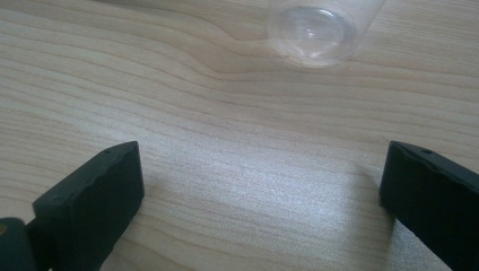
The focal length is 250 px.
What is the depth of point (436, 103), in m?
0.116
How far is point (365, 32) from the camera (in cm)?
13.7
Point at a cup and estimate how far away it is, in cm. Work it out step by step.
Pixel: (316, 27)
Edge pixels: (269, 33), (363, 33)
Size in pixels = 363 − 269 = 94 px
True size ≈ 5.2 cm
Distance from the camera = focal length × true size / size in pixels = 250 × 5.2 / 94 = 13.8 cm
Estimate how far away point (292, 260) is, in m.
0.087
